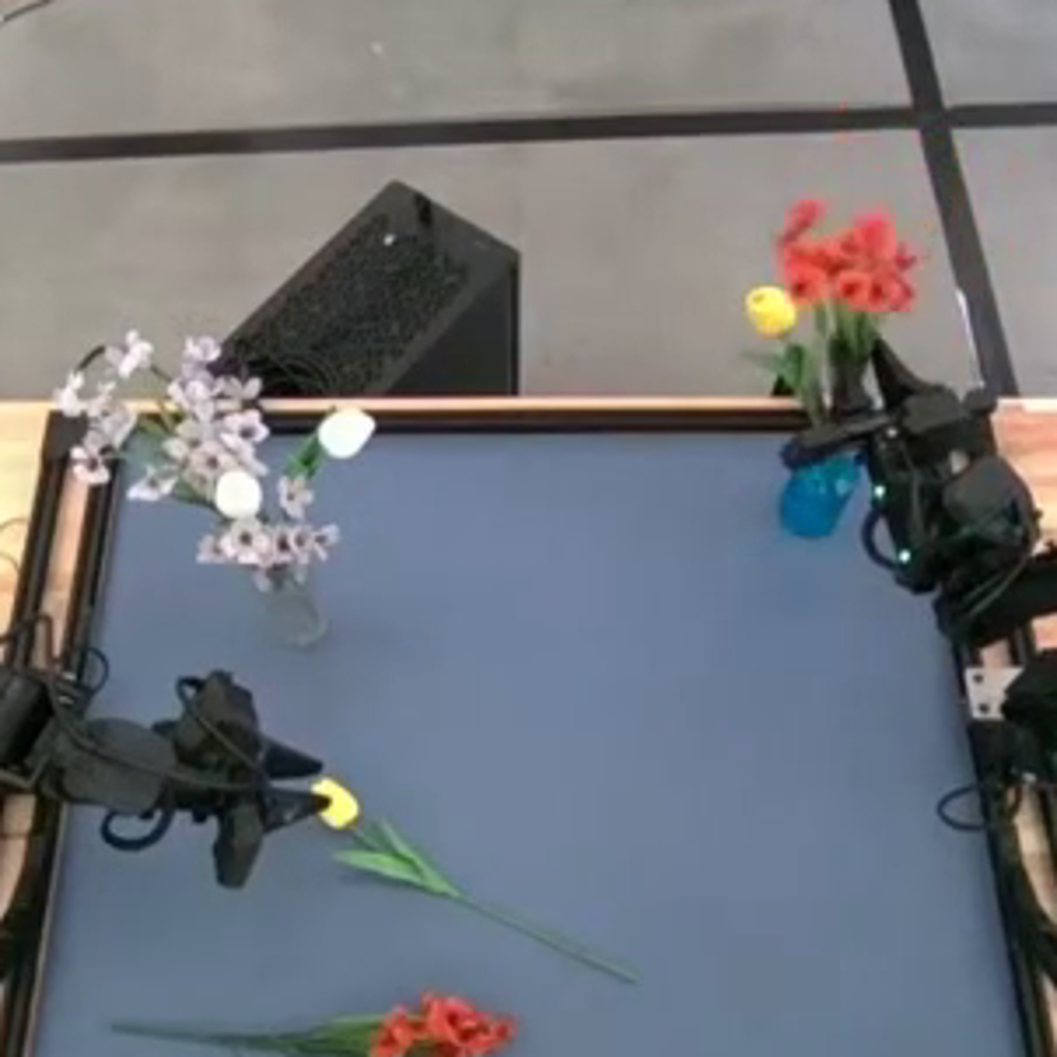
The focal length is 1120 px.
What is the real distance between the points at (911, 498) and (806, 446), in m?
0.097
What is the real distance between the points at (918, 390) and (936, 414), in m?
0.076
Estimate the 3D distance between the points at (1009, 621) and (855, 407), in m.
0.209
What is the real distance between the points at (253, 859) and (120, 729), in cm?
13.8
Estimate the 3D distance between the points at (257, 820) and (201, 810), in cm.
6.6
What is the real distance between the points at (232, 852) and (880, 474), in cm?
59.3
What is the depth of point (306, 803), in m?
0.880
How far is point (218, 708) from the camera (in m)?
0.819
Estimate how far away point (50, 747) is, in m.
0.775
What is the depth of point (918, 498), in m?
0.906
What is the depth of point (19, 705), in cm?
78.2
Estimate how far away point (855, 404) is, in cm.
91.9
